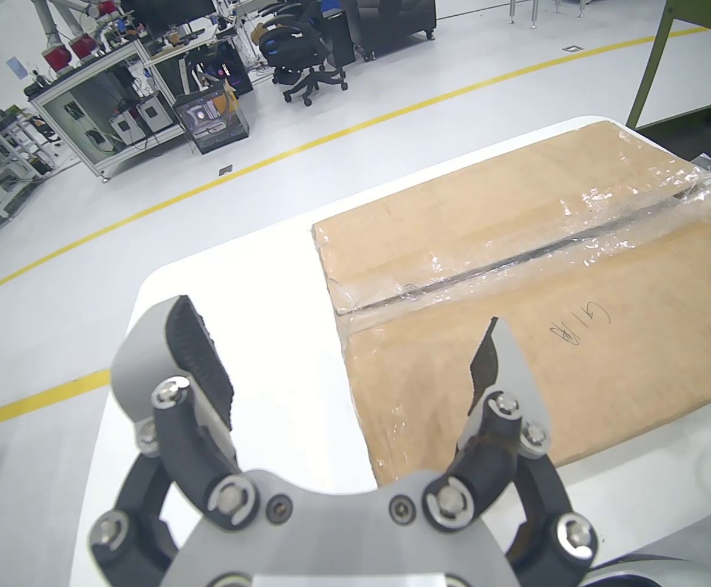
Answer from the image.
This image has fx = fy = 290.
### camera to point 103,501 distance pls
32.2 centimetres

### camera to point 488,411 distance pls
8.1 centimetres

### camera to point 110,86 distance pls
257.9 centimetres

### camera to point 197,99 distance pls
227.7 centimetres

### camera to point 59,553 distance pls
81.9 centimetres

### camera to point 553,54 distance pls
223.7 centimetres

